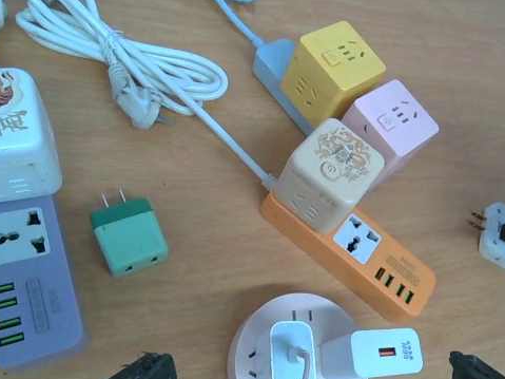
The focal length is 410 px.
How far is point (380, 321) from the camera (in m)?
0.356
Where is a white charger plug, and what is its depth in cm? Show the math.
Position in the image: (17, 166)
Opposite edges: (17, 69), (17, 199)
Size in pixels = 199 - 69 = 130 px
Actual size: about 7.6 cm
Distance from the camera = focal length * actual size / size in pixels = 410 * 7.6 / 130 = 24.0 cm
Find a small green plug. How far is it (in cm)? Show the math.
Position in the image: (127, 229)
Opposite edges: (117, 204), (142, 268)
Size in pixels = sqrt((142 - 117)^2 + (268 - 204)^2) = 69 px
Actual size: about 4.8 cm
Distance from the camera = focal length * actual size / size in pixels = 410 * 4.8 / 69 = 28.5 cm
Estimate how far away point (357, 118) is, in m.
0.328
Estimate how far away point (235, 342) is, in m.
0.287
